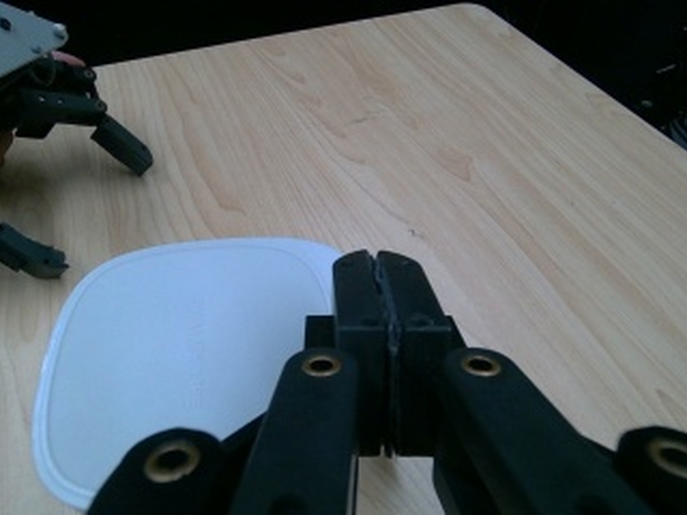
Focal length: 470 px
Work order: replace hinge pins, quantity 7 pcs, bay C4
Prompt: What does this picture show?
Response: It shows a black gripper above a wood-grain table with a flat white rounded-square object on it and another dark mechanism at the left.

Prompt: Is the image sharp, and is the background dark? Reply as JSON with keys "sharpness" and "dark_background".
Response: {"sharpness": "slightly soft", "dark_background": true}

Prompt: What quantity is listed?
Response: The quantity listed is 7 pcs.

Prompt: I'd like to know the distance between the spot at (623, 368) and the white lid @ (174, 355). Reply in plain English.
Response: The distance of the spot at (623, 368) from the white lid @ (174, 355) is about 23.5 cm.

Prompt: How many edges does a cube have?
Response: Twelve edges

Prompt: Order the spot at (623, 368) and the spot at (679, 31) by distance to the camera: which is closest? Reply in plain English.
Response: Of the spot at (623, 368) and the spot at (679, 31), the one in front from the camera's view is the spot at (623, 368).

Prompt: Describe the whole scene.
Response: A black gripper with its jaws together reaches in from the bottom over a light wood-grain table. A white, rounded-square lid-like object lies flat on the table, partly hidden by the gripper. Parts of another dark mechanical gripper show at the left, and the area beyond the table is dark.

